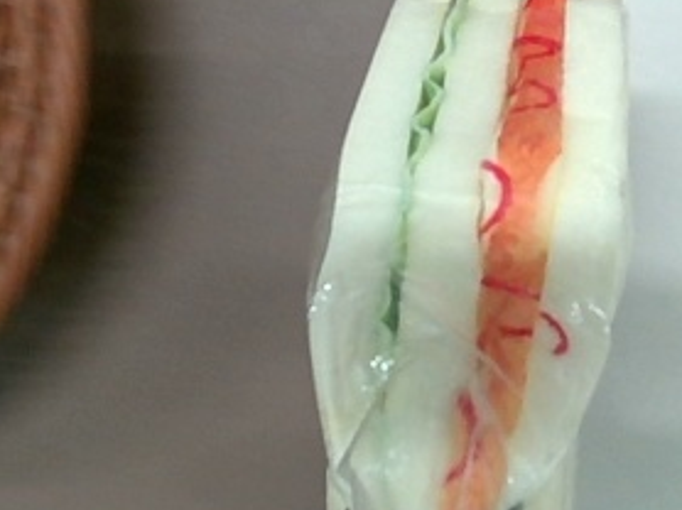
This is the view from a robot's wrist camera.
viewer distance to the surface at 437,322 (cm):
13.6
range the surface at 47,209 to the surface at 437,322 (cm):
18.0
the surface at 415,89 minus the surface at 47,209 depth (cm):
-12.6
